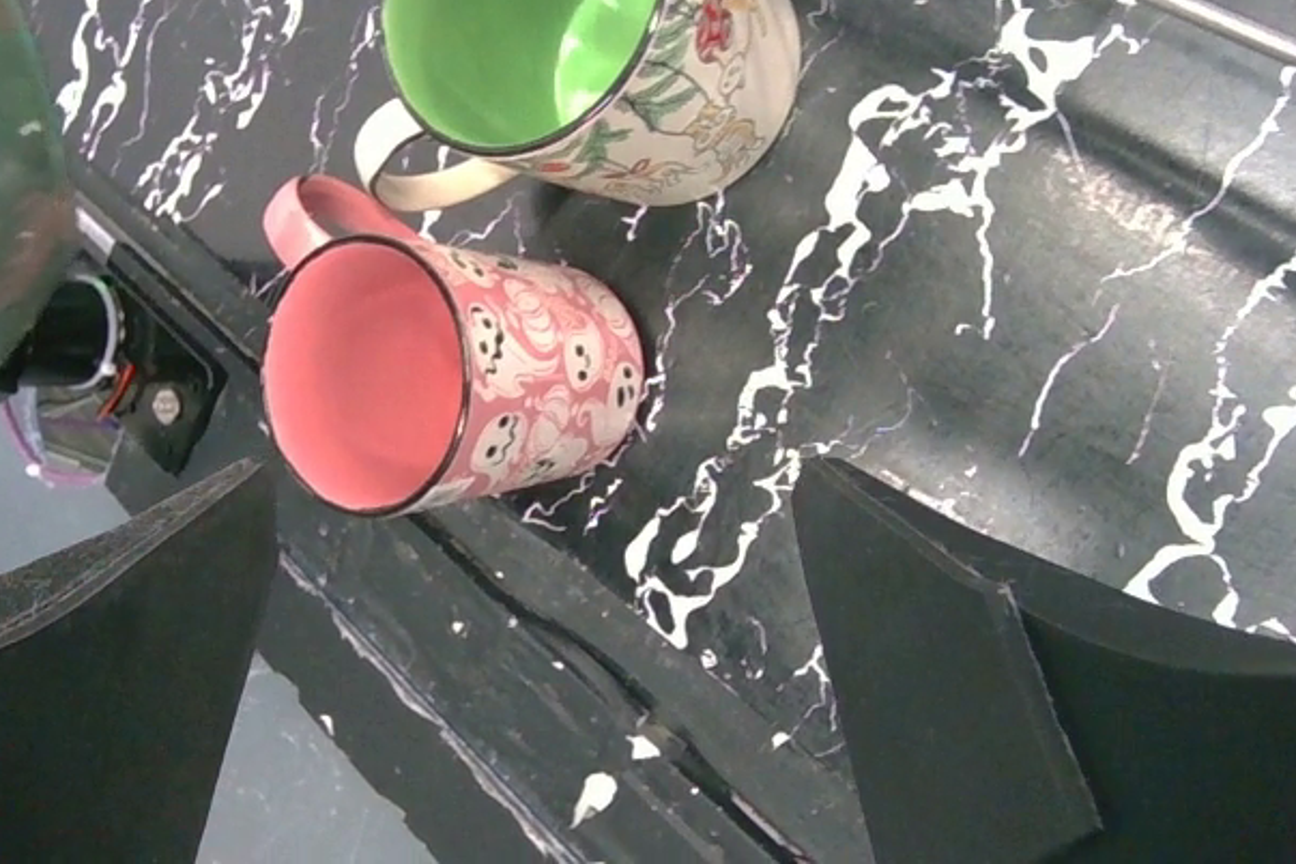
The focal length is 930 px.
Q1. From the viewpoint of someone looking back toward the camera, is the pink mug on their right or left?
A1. right

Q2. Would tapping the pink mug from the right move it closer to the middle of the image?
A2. no

